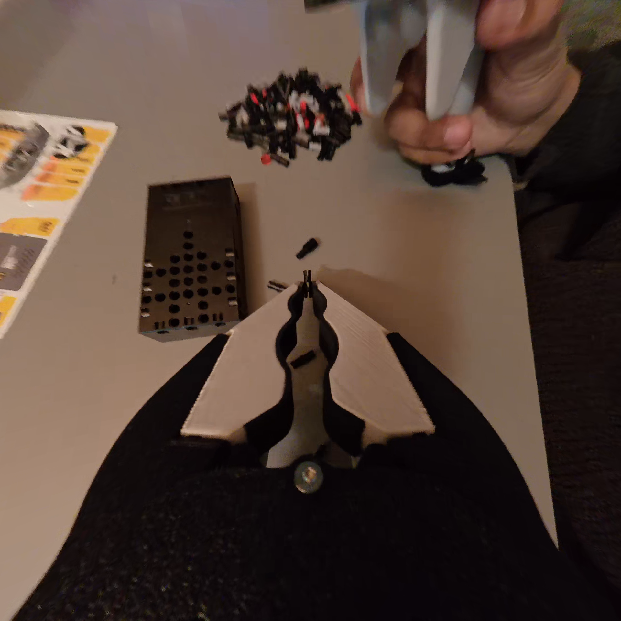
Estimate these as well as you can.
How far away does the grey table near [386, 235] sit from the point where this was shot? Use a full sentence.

From the viewpoint of this photo, the grey table near [386, 235] is 0.193 metres away.

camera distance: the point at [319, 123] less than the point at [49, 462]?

No

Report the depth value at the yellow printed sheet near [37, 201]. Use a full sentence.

The yellow printed sheet near [37, 201] has a depth from the camera of 0.202 metres.

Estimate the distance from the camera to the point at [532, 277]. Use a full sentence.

From the lens, the point at [532, 277] is about 0.186 metres away.

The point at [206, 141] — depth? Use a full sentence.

The distance from the camera to the point at [206, 141] is 0.223 metres.

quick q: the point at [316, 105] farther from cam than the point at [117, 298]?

Yes

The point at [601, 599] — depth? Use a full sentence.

The distance between the lens and the point at [601, 599] is 0.131 metres.

